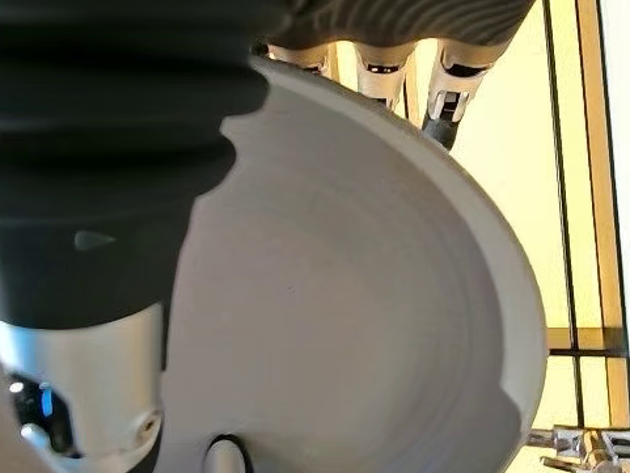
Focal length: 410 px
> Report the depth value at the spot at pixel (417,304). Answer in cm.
14.5 cm
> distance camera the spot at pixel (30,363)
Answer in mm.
69 mm
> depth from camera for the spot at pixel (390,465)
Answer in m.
0.166 m
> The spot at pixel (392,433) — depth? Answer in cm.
16.5 cm
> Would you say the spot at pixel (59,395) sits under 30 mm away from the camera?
no
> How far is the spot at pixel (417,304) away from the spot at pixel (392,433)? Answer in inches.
2.4 in
